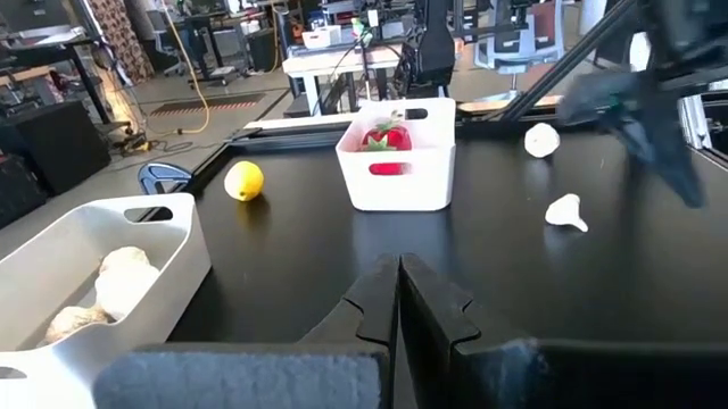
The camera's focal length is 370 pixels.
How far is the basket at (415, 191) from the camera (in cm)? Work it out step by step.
Physical size ~ 13.0 cm
Edges: (337, 154), (454, 154)
Apparent size = 454 - 337 = 117 px
Distance from the camera = focal length * physical size / apparent size = 370 * 13.0 / 117 = 41.1 cm
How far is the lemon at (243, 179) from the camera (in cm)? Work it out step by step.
Physical size ~ 5.5 cm
Edges: (243, 161), (243, 200)
Apparent size = 200 - 161 = 39 px
Distance from the camera = focal length * physical size / apparent size = 370 * 5.5 / 39 = 52.2 cm
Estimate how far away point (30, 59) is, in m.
3.08
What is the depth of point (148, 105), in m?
4.78
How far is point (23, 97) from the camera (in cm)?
320.2
